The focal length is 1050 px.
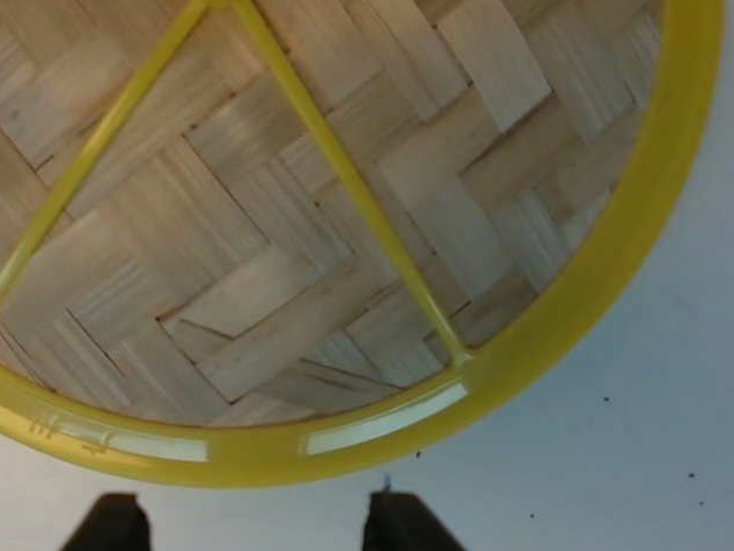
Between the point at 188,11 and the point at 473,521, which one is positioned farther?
the point at 473,521

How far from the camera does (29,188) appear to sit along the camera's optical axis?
22.3 centimetres

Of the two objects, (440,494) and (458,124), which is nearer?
(458,124)

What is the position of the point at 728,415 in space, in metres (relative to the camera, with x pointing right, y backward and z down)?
(0.087, -0.269, 0.034)

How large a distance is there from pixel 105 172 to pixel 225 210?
27mm

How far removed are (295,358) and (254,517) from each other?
0.158 feet

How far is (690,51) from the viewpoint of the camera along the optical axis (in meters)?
0.251

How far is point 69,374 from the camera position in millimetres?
229

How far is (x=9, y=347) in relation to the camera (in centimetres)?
22.7

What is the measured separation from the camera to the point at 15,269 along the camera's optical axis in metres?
0.225

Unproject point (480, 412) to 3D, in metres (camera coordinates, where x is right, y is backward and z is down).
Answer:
(0.025, -0.243, 0.031)

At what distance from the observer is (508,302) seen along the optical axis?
0.243 metres

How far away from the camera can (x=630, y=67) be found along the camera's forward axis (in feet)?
0.809

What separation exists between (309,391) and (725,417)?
0.345 feet

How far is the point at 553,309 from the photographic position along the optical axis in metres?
0.246

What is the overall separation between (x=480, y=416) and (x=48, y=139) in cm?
11.4

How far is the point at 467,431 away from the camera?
26.1 centimetres

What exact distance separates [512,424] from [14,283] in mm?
123

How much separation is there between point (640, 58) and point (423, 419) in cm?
9.4

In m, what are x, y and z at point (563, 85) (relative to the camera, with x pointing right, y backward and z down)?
(0.043, -0.241, -0.042)

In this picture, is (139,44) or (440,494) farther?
(440,494)
